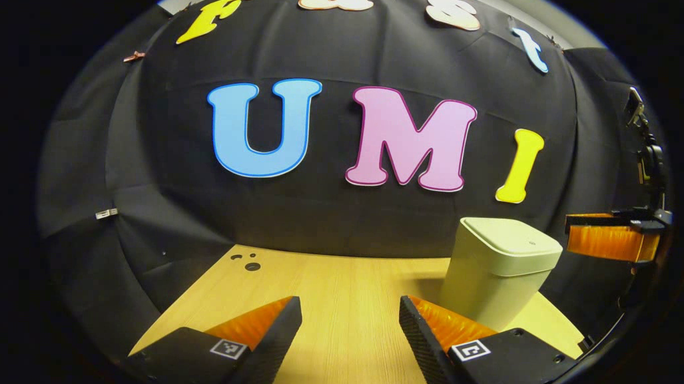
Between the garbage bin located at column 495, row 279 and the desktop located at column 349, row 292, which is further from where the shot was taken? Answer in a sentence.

The desktop is farther.

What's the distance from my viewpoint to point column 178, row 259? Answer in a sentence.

It's roughly 628 millimetres from the lens.

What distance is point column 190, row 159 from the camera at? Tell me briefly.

Depth: 515 millimetres.

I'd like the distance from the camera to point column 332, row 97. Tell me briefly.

Around 487 millimetres.

